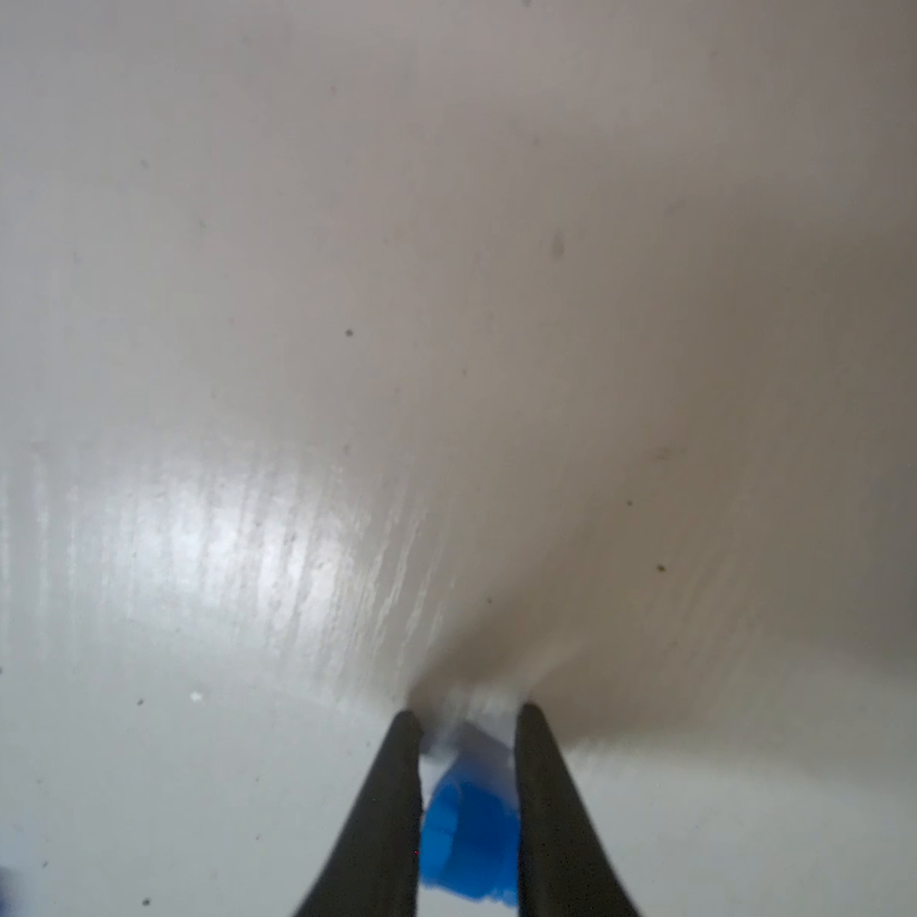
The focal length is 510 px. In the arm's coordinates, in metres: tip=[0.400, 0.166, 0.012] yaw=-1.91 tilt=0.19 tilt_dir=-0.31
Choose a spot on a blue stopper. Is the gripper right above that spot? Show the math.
Blue stopper: at (471, 819)
Where the gripper would land: (458, 705)
Gap right in the picture ≈ 0.002 m
Gap up in the picture ≈ -0.010 m
Picture right, in the arm's axes = (cos(yaw), sin(yaw)) = (cos(-1.91), sin(-1.91)) = (-0.333, -0.943)
Picture up, in the arm's axes = (-sin(yaw), cos(yaw)) = (0.943, -0.333)
Move = gap right · picture right + gap up · picture up = 0.002 · (-0.333, -0.943) + (-0.010) · (0.943, -0.333) = (-0.010, 0.001) m
Goal = tip + move = (0.400, 0.166) + (-0.010, 0.001) = (0.390, 0.167) m
Distance to move = √((-0.010)² + 0.001²) = 0.010 m
Lined up (within 0.02 m)? 0.010 < 0.02, so yes
